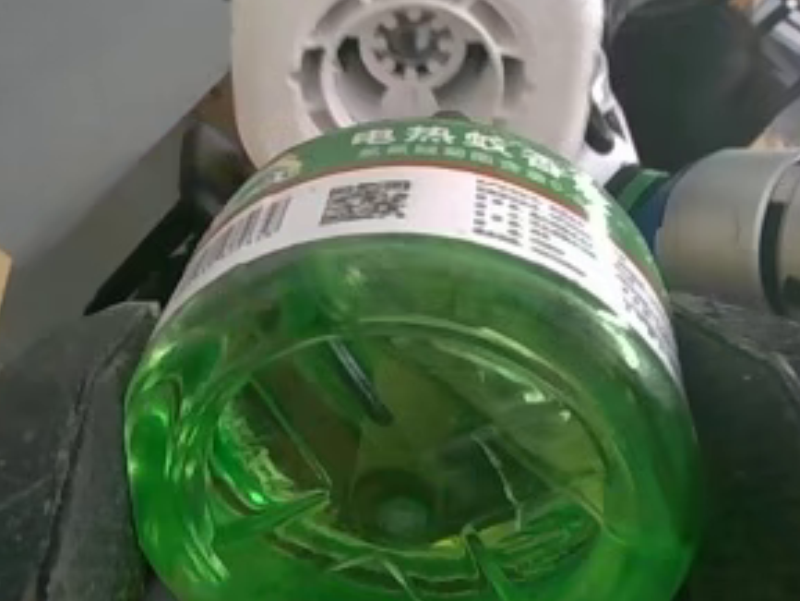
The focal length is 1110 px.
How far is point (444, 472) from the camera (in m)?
0.086
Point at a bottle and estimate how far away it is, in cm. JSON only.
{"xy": [411, 450], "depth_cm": 8.6}
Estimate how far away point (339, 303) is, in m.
0.080
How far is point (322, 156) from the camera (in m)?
0.094
